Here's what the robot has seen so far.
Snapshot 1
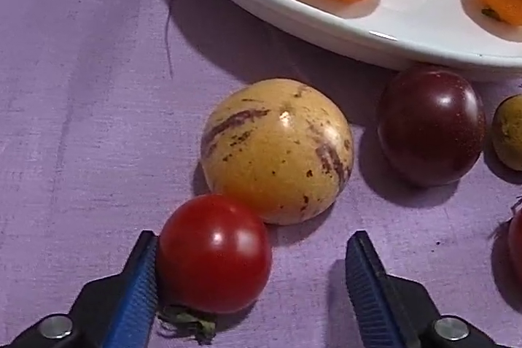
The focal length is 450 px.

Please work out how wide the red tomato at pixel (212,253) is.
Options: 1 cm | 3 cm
3 cm
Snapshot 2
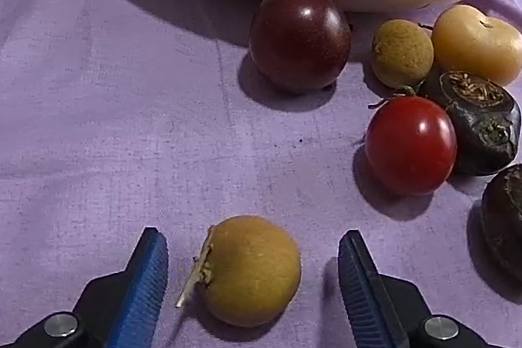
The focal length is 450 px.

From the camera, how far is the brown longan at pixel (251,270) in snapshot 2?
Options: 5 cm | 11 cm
11 cm
